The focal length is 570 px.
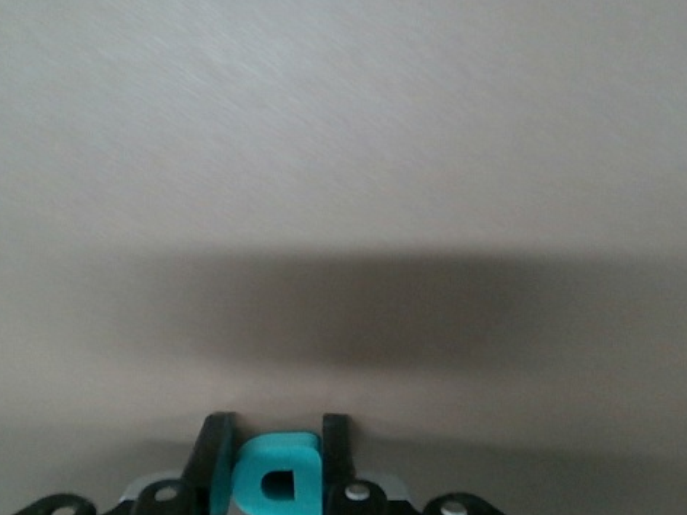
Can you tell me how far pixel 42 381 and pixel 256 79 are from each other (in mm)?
104

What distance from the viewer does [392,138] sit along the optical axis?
5.81 inches

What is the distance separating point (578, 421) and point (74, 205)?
15.0cm

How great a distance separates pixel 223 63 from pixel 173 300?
6.5 cm

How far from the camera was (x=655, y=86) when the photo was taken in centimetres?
14.7

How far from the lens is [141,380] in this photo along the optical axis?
15.6 cm

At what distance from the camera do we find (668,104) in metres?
0.15

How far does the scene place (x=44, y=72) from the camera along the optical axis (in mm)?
144

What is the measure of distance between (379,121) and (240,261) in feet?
0.17

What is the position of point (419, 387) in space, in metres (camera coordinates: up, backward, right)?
(-0.036, -0.157, 0.021)

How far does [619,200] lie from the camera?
0.495 ft

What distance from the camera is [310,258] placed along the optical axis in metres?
0.15

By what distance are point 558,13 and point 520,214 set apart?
5.2 cm

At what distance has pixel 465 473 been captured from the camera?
16.1 centimetres

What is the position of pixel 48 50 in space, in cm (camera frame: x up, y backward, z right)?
(5.5, -14.3, -7.8)

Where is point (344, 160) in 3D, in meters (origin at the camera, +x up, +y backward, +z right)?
(0.026, -0.148, 0.000)

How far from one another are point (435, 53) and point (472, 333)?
0.246 feet

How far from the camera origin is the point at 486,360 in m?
0.16
